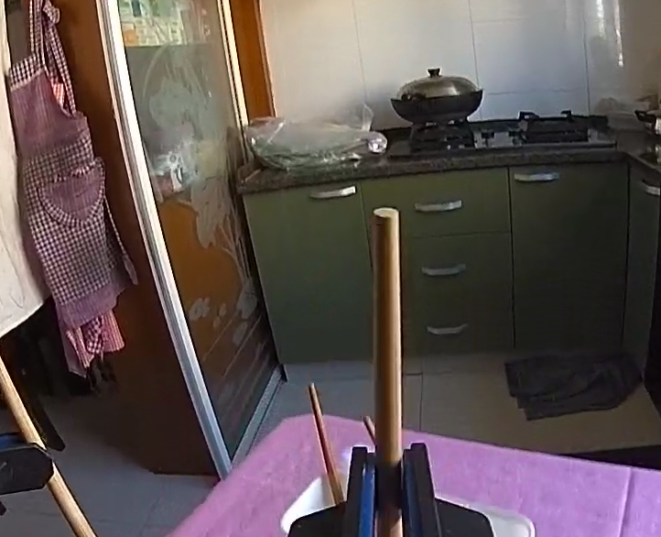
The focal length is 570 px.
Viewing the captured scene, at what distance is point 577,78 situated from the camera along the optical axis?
203.8cm

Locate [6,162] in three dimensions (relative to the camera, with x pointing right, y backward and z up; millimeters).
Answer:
(-819, -1246, 286)

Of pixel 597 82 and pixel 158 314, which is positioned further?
pixel 597 82

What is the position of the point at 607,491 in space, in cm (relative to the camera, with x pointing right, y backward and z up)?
(26.9, -47.2, -21.4)

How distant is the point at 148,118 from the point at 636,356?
168.2 cm

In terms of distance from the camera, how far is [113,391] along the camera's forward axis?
2291mm

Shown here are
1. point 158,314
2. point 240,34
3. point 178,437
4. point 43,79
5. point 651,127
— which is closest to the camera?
point 43,79

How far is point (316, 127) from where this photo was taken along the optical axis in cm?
191.5

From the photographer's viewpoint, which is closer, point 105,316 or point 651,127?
point 105,316

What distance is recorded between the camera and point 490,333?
193.3 centimetres

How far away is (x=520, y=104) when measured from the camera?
6.949 feet

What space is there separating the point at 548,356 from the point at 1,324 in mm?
1784

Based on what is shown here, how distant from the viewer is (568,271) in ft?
5.866

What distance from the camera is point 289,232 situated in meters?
1.913

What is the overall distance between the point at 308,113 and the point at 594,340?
4.698 feet

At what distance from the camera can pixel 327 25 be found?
84.53 inches

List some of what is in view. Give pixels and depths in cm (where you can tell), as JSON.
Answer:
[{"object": "upright chopstick", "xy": [385, 330]}, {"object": "hanging apron", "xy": [64, 202], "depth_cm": 129.5}]

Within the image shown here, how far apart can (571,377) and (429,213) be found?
767 mm
